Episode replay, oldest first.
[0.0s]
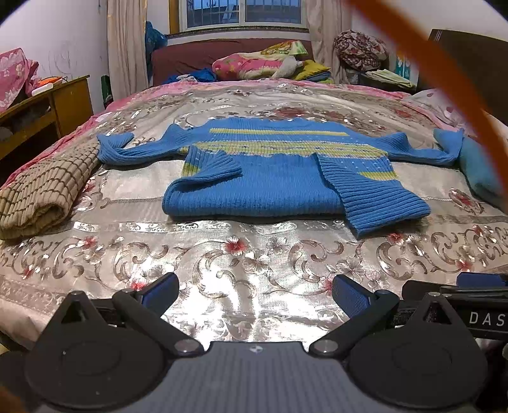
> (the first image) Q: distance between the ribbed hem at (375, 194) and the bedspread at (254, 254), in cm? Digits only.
15.7
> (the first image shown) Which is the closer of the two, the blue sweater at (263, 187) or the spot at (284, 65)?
blue sweater at (263, 187)
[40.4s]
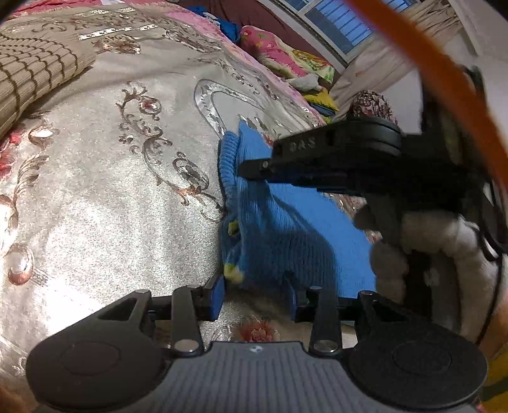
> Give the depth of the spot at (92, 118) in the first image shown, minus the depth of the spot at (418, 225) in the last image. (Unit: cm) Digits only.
62.8
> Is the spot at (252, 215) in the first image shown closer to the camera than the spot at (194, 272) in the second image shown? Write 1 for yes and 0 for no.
0
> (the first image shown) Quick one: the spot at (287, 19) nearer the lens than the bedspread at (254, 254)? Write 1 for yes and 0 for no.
0
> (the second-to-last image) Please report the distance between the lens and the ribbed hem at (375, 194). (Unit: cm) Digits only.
25.3
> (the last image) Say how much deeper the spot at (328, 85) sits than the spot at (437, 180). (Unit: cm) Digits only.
154.5
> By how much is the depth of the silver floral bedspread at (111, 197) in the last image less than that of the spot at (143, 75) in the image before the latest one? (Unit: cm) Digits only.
167.3
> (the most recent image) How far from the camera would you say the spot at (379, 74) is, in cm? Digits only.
166.1
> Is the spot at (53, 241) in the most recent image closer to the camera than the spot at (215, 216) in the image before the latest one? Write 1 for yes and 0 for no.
1
